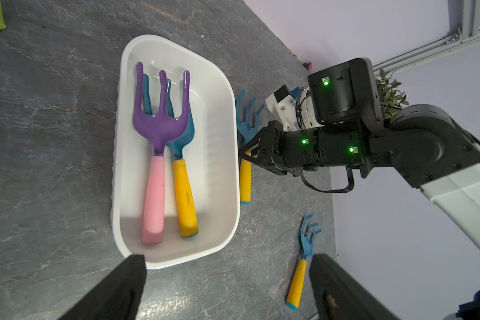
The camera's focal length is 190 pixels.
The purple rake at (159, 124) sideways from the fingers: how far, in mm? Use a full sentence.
The left/right gap between the gripper fingers and the purple rake at (159, 124) measures 86 mm left.
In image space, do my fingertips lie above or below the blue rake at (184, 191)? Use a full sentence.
In the frame, the fingertips are below the blue rake at (184, 191).
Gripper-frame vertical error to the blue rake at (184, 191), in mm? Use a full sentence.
The up/down move of the end effector in its own frame that lines it up with the blue rake at (184, 191) is 77 mm down.
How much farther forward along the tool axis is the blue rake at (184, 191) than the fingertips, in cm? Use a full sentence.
The axial distance from the jaws to the blue rake at (184, 191) is 15.8 cm.
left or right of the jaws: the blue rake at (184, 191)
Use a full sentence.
To center on the blue rake at (184, 191), the arm must translate left.
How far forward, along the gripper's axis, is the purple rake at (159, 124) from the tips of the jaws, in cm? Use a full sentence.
To be level with the purple rake at (159, 124), the gripper must still advance 18.5 cm.
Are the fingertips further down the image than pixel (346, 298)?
No.
